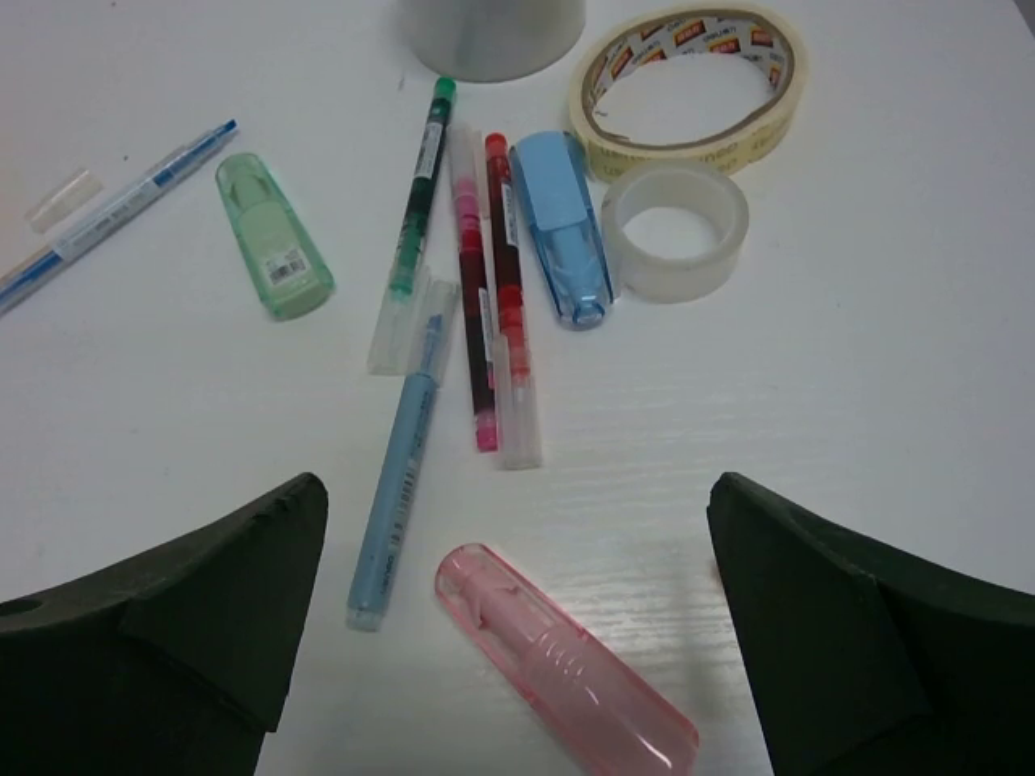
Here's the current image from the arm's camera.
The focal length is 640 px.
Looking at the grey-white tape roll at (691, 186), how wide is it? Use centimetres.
Approximately 5 centimetres.
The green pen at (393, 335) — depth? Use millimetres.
Approximately 229 millimetres.
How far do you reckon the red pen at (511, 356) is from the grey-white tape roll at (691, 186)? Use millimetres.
Approximately 91 millimetres.
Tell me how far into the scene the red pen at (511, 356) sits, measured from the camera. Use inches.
Approximately 8 inches.
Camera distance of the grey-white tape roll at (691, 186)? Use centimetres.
Approximately 23 centimetres.
